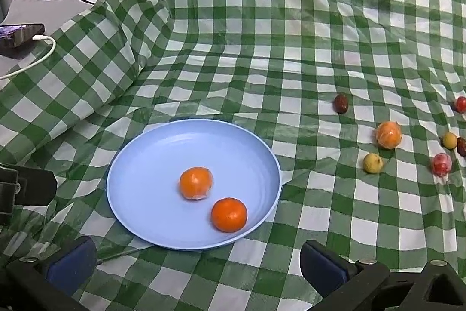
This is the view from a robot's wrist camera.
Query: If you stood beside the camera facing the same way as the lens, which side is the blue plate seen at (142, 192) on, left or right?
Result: Left
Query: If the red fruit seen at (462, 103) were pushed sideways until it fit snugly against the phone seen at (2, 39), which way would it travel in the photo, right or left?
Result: Left
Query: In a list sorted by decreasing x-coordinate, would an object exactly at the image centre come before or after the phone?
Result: Before
